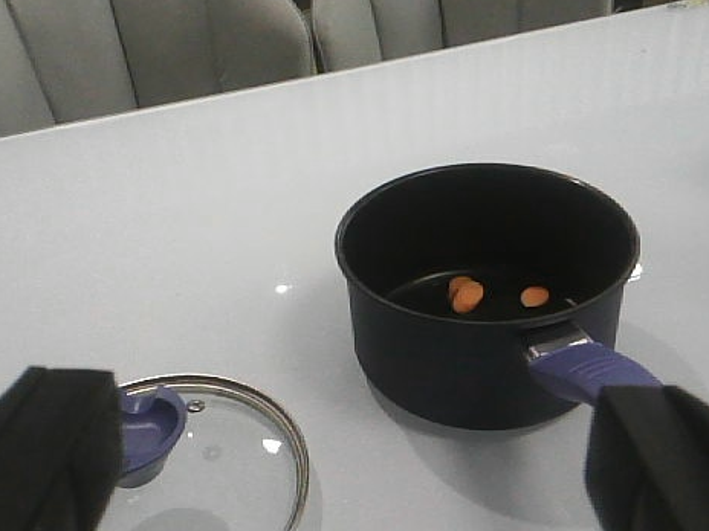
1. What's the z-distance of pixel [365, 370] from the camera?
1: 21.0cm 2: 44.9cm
2: 44.9cm
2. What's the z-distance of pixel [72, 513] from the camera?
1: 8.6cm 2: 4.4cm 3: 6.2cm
1: 8.6cm
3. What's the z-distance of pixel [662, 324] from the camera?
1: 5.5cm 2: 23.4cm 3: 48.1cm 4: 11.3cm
3: 48.1cm
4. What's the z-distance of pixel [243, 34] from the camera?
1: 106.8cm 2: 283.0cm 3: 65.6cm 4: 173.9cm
1: 106.8cm
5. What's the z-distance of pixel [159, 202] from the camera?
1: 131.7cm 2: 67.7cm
2: 67.7cm
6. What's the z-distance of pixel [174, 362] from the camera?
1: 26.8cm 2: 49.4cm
2: 49.4cm
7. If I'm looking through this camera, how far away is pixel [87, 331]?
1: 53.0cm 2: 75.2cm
1: 53.0cm
